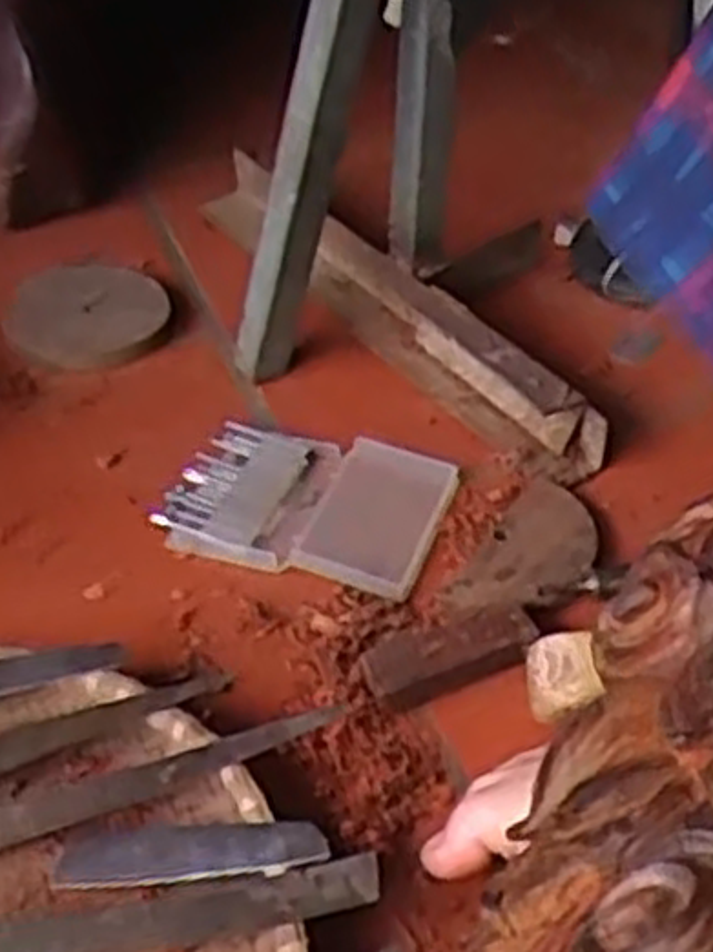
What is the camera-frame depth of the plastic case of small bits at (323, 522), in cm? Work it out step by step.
Edge pixels: (180, 473), (437, 532)
True size across the line of sight ≈ 13.9 cm
Size in the image = √((437 − 180)² + (532 − 473)²) = 264 px
Focal length ≈ 1280 px
Distance = focal length × true size ÷ size in the image = 1280 × 13.9 ÷ 264 = 67.4 cm
